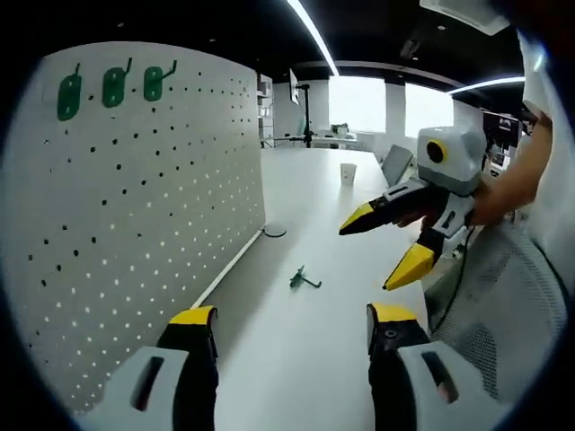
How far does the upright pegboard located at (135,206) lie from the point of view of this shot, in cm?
roughly 14.9 cm
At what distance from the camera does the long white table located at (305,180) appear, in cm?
roughly 82.2 cm
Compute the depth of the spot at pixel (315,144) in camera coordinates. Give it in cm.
roughly 346.2 cm
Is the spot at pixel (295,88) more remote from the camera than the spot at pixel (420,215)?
yes
